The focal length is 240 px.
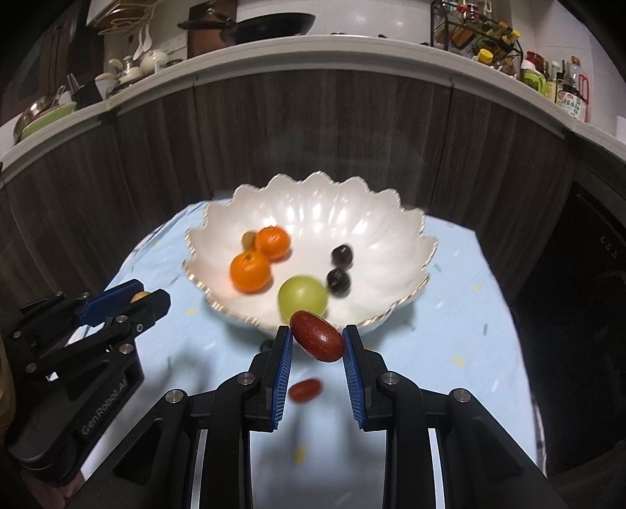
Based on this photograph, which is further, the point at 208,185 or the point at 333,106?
the point at 208,185

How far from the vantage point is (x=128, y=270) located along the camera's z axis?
0.287m

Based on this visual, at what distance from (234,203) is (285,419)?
0.285 metres

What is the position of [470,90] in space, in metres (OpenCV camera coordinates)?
(0.321, -0.374, 0.321)

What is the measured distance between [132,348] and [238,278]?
0.172 meters

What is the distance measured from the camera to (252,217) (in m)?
0.342

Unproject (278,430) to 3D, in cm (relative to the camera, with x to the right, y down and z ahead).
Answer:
(-3.1, 13.1, 16.3)

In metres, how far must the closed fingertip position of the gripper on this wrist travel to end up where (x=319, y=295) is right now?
0.087

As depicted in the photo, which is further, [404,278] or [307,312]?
[404,278]

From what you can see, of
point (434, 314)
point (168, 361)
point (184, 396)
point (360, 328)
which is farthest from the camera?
point (434, 314)

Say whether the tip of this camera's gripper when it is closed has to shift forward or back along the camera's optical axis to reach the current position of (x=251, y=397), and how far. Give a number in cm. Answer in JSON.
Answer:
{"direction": "back", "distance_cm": 6.2}

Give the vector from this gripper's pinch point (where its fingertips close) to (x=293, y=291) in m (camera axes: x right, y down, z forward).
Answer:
(-0.022, -0.017, 0.085)

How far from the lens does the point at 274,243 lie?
289 mm

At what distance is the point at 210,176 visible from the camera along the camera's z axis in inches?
22.92

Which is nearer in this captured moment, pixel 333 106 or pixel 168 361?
pixel 168 361

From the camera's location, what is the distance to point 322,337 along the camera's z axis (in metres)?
0.107

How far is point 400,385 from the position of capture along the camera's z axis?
0.068 meters

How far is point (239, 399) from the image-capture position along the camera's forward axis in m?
0.063

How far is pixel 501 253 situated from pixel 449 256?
0.433 metres

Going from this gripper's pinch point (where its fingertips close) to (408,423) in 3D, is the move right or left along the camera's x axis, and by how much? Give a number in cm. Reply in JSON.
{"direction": "right", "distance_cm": 2.3}

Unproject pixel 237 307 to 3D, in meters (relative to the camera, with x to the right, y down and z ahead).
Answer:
(-0.080, 0.038, 0.234)

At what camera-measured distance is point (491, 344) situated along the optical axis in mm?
204

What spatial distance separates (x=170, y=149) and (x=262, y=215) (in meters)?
0.463

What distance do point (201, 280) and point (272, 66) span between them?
47.0 cm

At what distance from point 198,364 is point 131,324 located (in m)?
0.123

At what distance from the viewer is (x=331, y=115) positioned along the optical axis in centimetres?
43.9

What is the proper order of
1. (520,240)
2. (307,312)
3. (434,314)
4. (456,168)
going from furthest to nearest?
(520,240) → (456,168) → (434,314) → (307,312)
